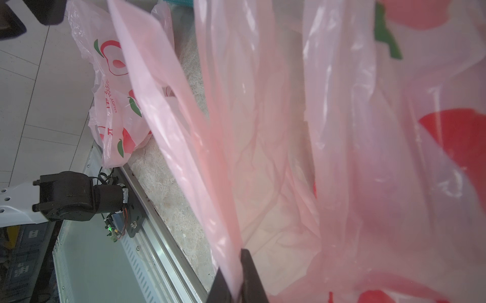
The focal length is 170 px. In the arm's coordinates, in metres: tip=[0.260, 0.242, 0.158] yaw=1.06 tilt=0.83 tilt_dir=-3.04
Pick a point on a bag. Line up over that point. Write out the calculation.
Bag: pixel (120, 130)
Spot straight below the gripper: (299, 221)
Error right in the picture: about -0.327 m
Error up in the picture: about 0.150 m
Picture right, in the arm's axes = (cos(yaw), sin(yaw)) = (cos(1.06), sin(1.06)) = (0.489, 0.872)
Picture up, in the arm's axes = (-sin(yaw), cos(yaw)) = (-0.872, 0.489)
Move = error right * picture right + error up * picture up = -0.327 * (0.489, 0.872) + 0.150 * (-0.872, 0.489) = (-0.291, -0.212) m
Target = tip + move = (0.260, 0.242) + (-0.291, -0.212) = (-0.031, 0.030) m
Length of the move = sqrt((-0.291)^2 + (-0.212)^2) = 0.360 m
Lined up before the move (within 0.02 m)? 0.360 >= 0.02, so no
